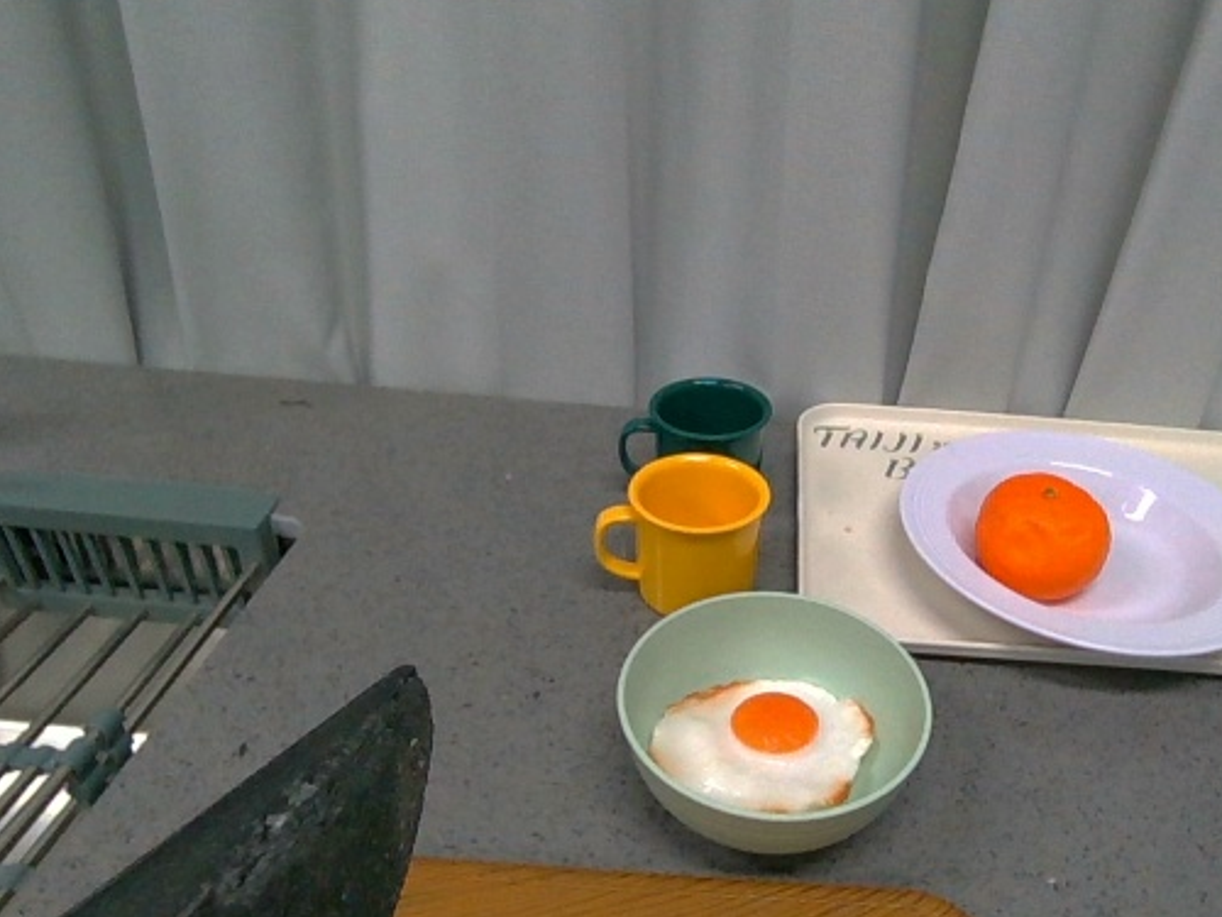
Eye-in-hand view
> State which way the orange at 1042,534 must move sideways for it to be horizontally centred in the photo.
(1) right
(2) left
2
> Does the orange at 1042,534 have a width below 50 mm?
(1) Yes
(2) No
2
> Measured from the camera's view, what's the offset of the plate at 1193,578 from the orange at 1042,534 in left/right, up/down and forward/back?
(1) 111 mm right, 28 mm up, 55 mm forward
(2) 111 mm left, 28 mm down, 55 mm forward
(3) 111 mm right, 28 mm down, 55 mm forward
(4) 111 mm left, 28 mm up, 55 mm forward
3
